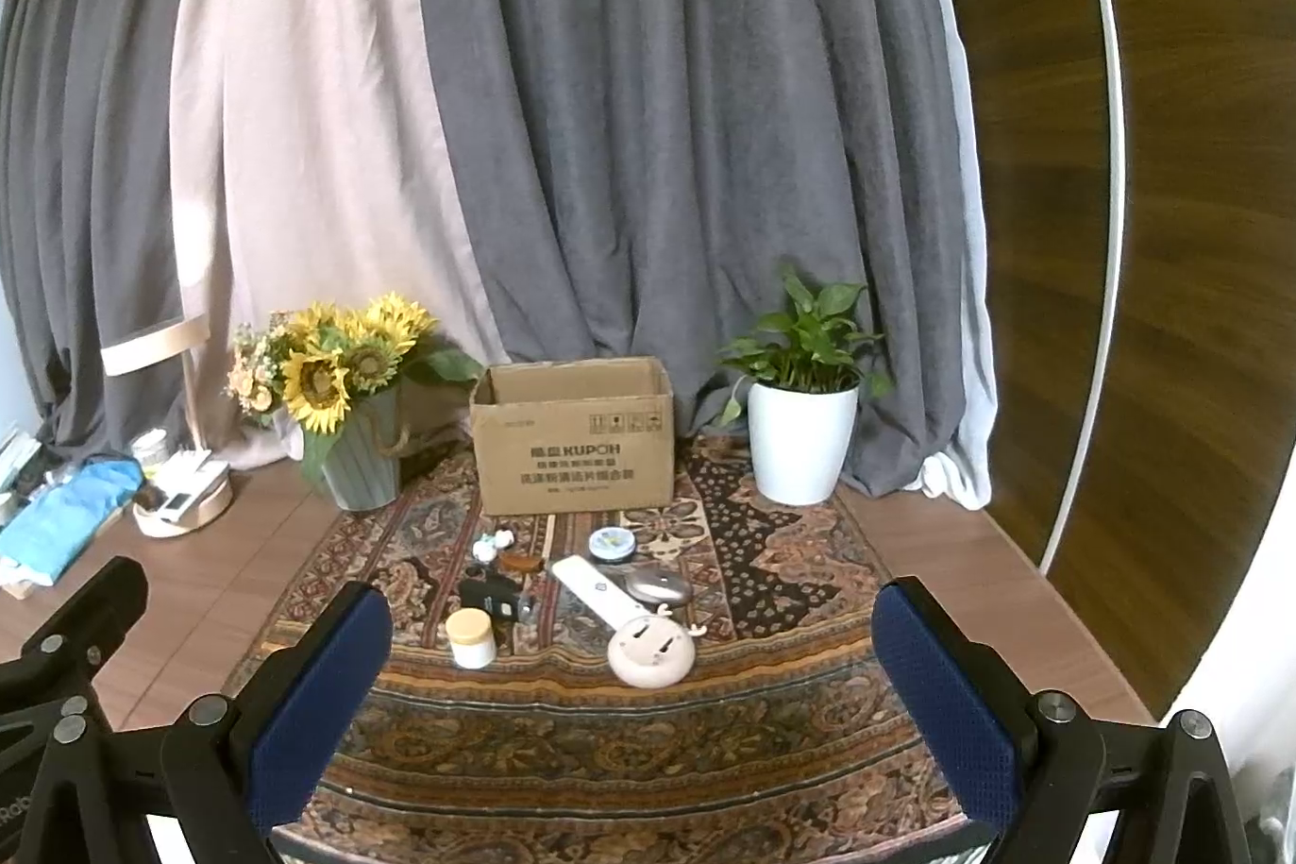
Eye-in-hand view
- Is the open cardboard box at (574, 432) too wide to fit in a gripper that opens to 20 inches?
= No
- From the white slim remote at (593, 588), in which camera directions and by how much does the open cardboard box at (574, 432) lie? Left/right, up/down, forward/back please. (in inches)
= 1.0 to the left, 5.8 up, 4.0 forward
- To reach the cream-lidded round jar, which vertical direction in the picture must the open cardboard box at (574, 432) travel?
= down
